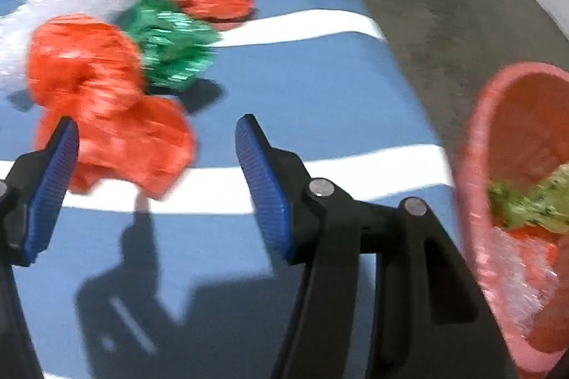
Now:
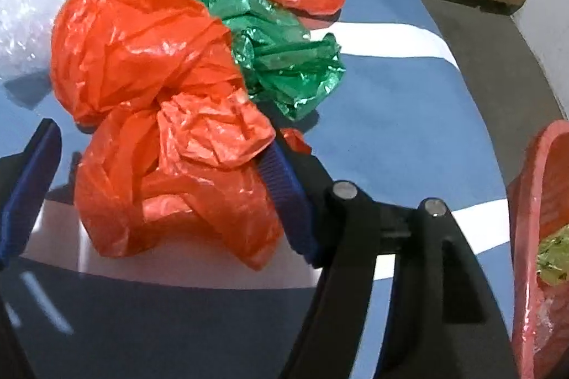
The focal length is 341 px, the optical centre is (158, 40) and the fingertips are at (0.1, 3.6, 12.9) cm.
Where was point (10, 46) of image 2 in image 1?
[8, 71]
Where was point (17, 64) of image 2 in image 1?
[13, 83]
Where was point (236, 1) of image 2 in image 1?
[141, 20]
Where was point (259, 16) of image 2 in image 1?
[161, 27]
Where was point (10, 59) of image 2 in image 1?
[8, 80]
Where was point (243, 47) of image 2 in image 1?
[149, 49]
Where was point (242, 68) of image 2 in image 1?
[149, 63]
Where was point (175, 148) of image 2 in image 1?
[84, 112]
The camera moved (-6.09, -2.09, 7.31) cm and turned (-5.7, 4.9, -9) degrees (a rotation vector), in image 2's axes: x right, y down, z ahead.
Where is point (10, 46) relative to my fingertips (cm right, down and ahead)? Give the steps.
Match in image 1: (8, 71)
Lens distortion: too large to triangulate
Depth ≈ 14.7 cm
Right of the camera ≈ -6.8 cm
Down from the camera ≈ 0.3 cm
Offset = (right, down, depth) − fingertips = (-6.8, 0.3, 14.7) − (0.1, 3.6, 12.9) = (-6.9, -3.3, 1.8) cm
Between the fingers? no
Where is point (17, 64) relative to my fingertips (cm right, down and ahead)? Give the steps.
Match in image 1: (13, 83)
Lens distortion: too large to triangulate
Depth ≈ 14.9 cm
Right of the camera ≈ -6.6 cm
Down from the camera ≈ 1.1 cm
Offset = (right, down, depth) − fingertips = (-6.6, 1.1, 14.9) − (0.1, 3.6, 12.9) = (-6.7, -2.5, 2.0) cm
Between the fingers? no
